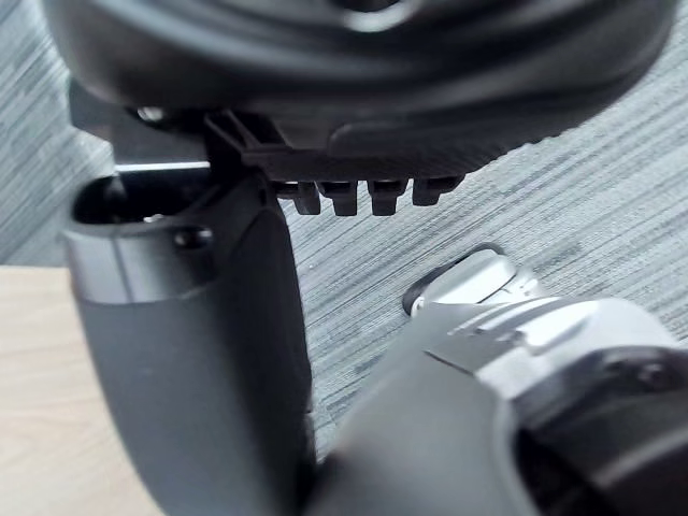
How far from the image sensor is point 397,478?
0.217 feet

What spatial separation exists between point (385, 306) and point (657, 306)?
40.7cm

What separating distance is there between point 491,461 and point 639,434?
1.28 inches

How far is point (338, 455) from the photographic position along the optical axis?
0.260ft

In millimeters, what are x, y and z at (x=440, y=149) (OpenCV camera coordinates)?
(17, -21, 62)

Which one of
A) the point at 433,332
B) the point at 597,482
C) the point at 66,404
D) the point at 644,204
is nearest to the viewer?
the point at 597,482

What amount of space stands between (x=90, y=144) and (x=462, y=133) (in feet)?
3.41

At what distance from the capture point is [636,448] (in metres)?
0.07

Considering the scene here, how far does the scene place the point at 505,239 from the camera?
0.54m

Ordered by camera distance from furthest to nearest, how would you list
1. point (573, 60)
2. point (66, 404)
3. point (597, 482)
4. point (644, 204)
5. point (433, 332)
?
point (644, 204), point (66, 404), point (433, 332), point (597, 482), point (573, 60)

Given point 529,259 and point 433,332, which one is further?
point 529,259

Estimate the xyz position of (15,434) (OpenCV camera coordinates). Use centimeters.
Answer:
(-32.3, 16.7, 30.4)

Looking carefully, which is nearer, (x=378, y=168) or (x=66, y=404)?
(x=378, y=168)

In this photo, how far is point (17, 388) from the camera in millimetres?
326

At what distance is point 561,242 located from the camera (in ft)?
1.70

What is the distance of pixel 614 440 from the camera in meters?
0.07

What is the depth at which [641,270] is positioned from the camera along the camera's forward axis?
489 mm

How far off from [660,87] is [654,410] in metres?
0.66

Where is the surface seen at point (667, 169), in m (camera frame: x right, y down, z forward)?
(0.473, -0.138, 0.485)

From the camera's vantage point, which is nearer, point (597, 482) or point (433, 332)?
point (597, 482)

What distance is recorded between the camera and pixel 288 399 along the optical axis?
0.210 feet

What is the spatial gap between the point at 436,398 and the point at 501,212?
0.52 m

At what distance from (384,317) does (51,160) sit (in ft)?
3.13
